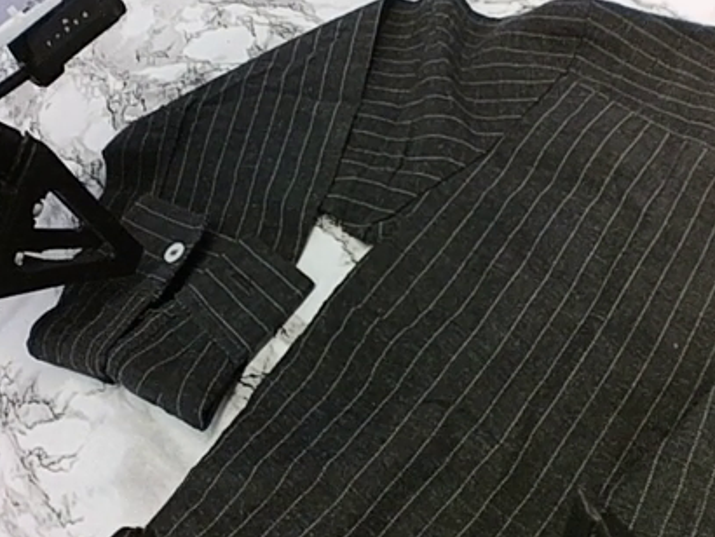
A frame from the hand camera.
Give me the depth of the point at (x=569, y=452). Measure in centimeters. 21.0 cm
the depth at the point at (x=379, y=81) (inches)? 13.0 in
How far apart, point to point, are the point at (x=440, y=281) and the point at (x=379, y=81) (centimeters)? 13.7 cm
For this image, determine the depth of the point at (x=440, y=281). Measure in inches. 10.0 in
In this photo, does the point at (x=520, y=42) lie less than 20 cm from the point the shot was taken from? no
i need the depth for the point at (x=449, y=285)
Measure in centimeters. 25.2 cm
